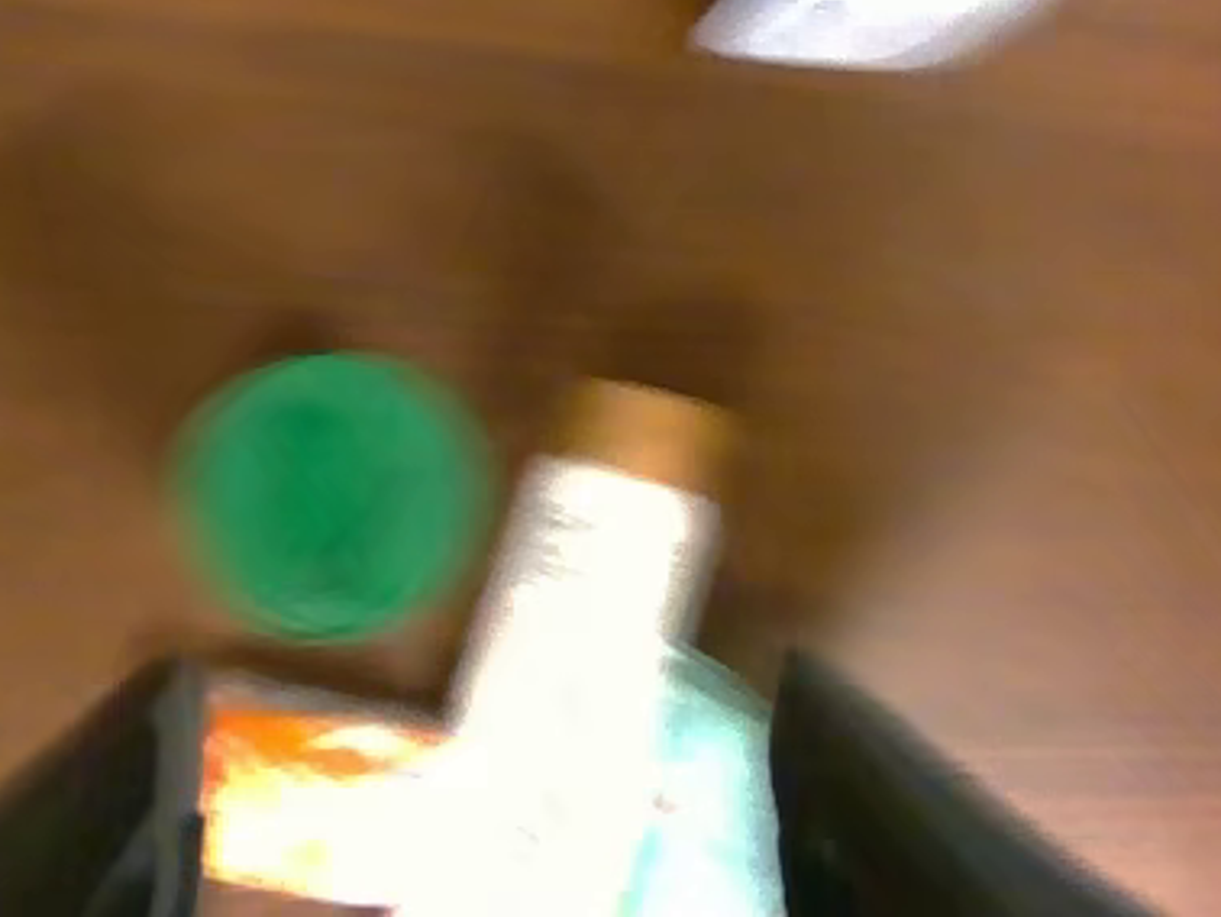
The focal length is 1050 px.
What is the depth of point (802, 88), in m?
0.374
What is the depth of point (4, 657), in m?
0.297
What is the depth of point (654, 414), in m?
0.307
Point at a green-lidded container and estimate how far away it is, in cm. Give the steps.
Location: (334, 460)
Opposite edges: (272, 365), (399, 619)
Span in the image = √((399 − 272)² + (619 − 365)²) = 284 px
Physical span ≈ 6.6 cm
Distance from the camera = focal length × physical span ÷ span in the image = 1050 × 6.6 ÷ 284 = 24.4 cm
